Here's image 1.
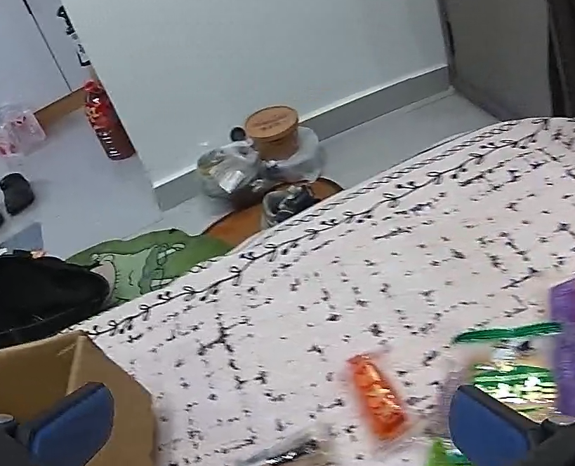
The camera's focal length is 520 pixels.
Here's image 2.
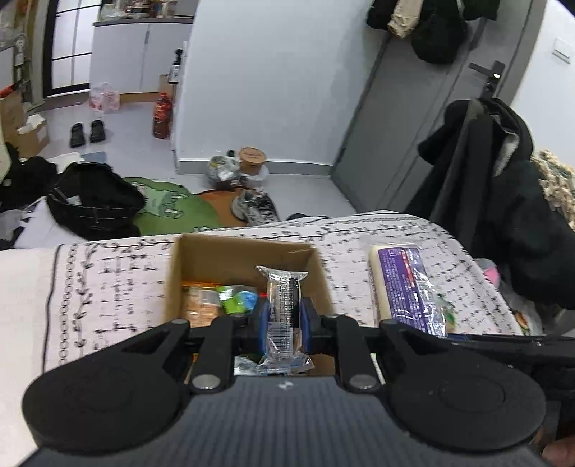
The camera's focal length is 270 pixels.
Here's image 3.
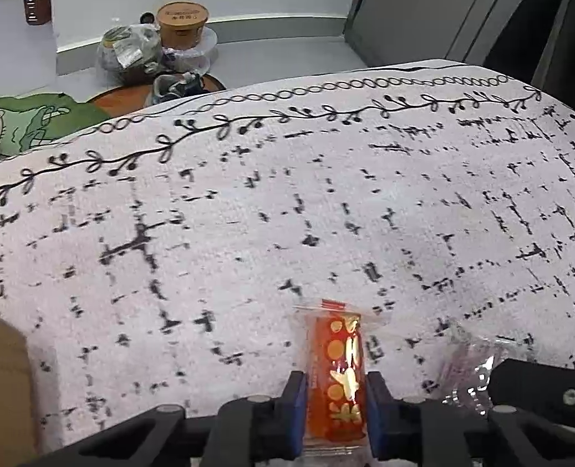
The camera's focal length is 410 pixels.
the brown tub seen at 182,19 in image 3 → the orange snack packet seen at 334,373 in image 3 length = 105cm
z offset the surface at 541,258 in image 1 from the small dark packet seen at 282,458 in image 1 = 6cm
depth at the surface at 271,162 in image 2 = 146cm
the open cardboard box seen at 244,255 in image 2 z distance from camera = 30cm
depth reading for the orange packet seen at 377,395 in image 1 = 29cm
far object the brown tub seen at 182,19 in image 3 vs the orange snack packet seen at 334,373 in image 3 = the brown tub
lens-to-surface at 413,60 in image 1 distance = 145cm
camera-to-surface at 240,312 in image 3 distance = 18cm
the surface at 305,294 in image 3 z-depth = 19cm
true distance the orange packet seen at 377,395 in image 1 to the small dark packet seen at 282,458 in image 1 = 7cm
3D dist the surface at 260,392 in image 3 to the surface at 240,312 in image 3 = 4cm
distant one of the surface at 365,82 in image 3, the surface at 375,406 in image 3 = the surface at 365,82 in image 3
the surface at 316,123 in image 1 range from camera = 146cm
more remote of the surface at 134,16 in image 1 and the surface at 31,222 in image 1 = the surface at 31,222 in image 1
